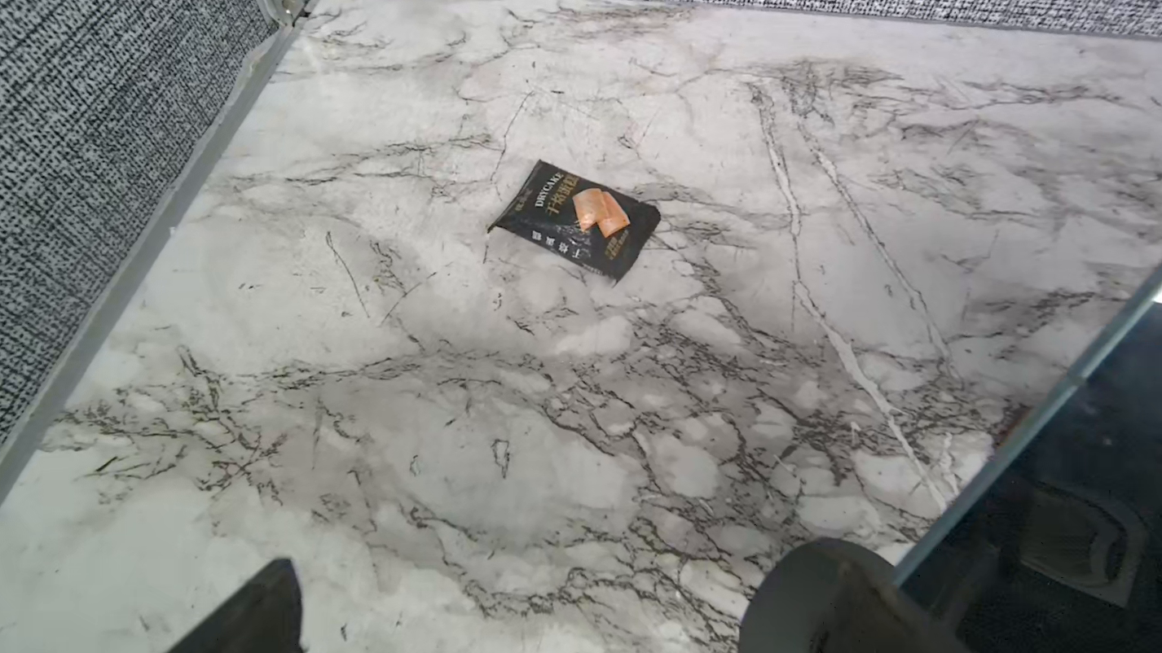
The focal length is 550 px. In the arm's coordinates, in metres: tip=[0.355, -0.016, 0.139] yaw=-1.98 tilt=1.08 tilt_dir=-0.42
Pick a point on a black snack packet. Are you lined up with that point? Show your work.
Black snack packet: at (541, 212)
Spot straight below the gripper: (552, 636)
Offset right in the picture ~ -0.006 m
Offset up in the picture ~ 0.174 m
Picture right, in the arm's axes = (cos(yaw), sin(yaw)) = (cos(-1.98), sin(-1.98)) = (-0.398, -0.917)
Picture up, in the arm's axes = (-sin(yaw), cos(yaw)) = (0.917, -0.398)
Move = offset right * picture right + offset up * picture up = -0.006 * (-0.398, -0.917) + 0.174 * (0.917, -0.398) = (0.162, -0.064) m
New position = tip + move = (0.355, -0.016) + (0.162, -0.064) = (0.517, -0.080) m
Length of the move = sqrt(0.162**2 + (-0.064)**2) = 0.174 m
Lined up (within 0.02 m)? 0.174 >= 0.02, so no
